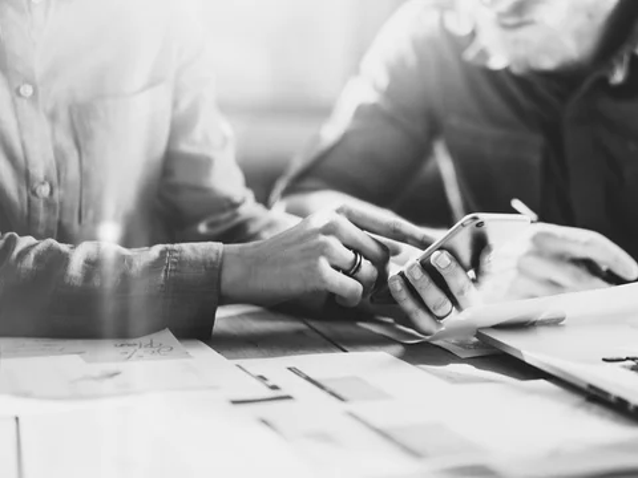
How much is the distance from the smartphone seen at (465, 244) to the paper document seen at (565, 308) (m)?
They're about 0.099 metres apart.
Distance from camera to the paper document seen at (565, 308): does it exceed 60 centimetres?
Yes.
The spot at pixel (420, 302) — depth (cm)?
Estimated at 110.0 centimetres.
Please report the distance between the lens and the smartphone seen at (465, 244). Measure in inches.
Roughly 41.8 inches.
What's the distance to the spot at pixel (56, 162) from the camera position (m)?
Approximately 1.318 metres.
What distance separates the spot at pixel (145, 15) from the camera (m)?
Depth: 1.384 metres.
